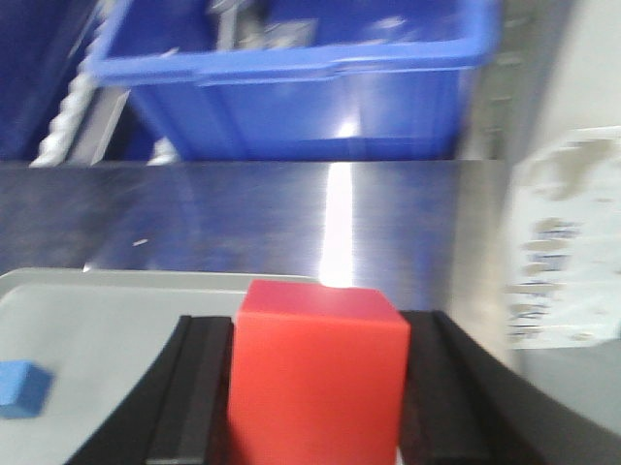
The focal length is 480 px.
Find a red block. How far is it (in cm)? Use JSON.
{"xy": [317, 373], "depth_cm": 9.5}
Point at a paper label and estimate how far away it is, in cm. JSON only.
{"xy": [563, 252], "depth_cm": 89.7}
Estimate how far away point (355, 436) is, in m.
0.09
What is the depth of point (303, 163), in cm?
51.6
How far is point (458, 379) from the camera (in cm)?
8.9
